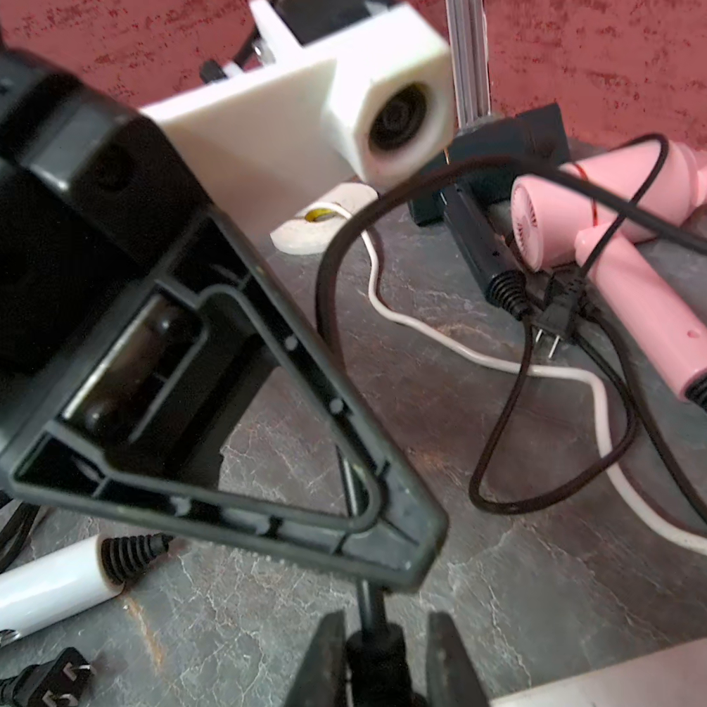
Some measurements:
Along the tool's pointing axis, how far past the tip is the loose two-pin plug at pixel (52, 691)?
7.2 cm

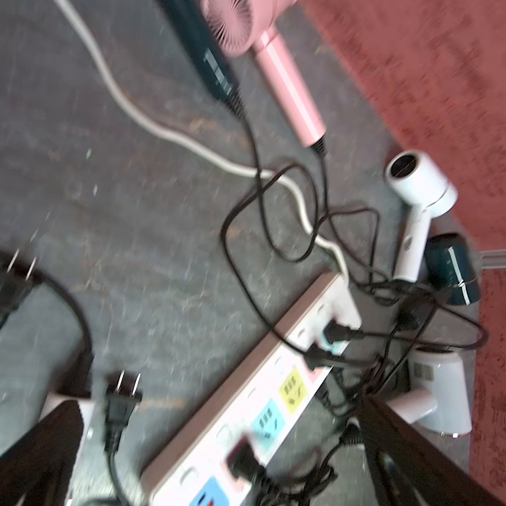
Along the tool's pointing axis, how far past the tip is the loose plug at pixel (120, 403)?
8.4 cm

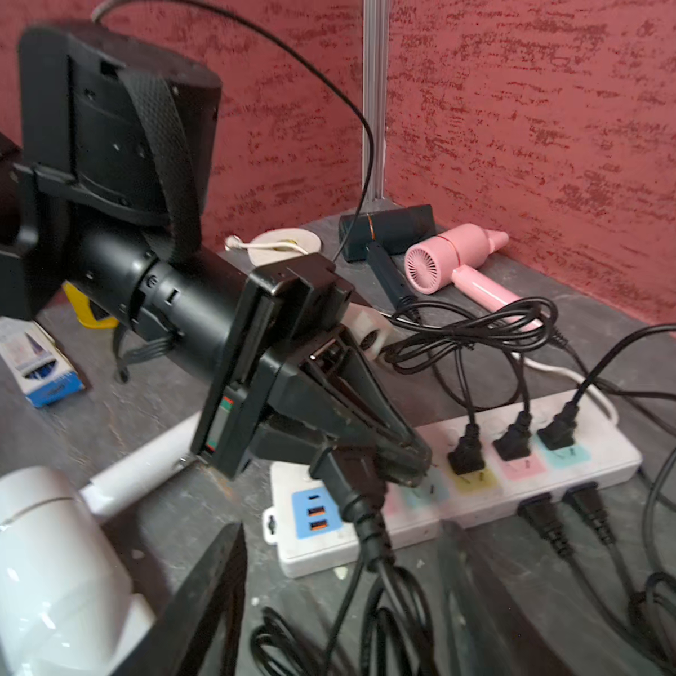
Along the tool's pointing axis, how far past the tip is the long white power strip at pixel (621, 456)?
17.7 cm

